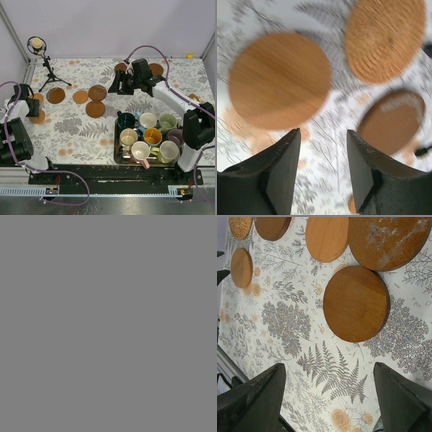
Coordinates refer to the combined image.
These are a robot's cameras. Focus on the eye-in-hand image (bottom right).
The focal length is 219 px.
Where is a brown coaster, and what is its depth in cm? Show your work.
Pixel: (357, 303)
Edge pixels: (356, 266), (356, 342)
Size in the image = 342 - 266 = 76 px
Physical size ≈ 10.7 cm
Depth = focal length · physical size / size in the image = 219 · 10.7 / 76 = 30.8 cm
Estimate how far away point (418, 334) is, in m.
0.27
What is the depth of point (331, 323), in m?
0.35
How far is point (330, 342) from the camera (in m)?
0.37
